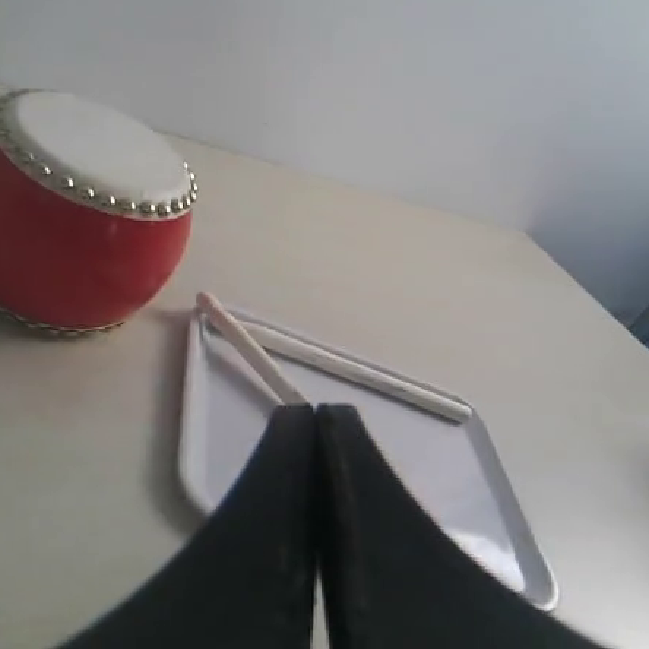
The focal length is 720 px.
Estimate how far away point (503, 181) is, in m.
1.033
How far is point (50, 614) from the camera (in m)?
0.298
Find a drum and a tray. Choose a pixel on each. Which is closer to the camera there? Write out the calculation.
Drum: pixel (65, 211), depth ≈ 37.8 cm
Tray: pixel (445, 459), depth ≈ 52.5 cm
Depths: 37.8 < 52.5
Closer: drum
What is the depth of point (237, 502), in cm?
8.5
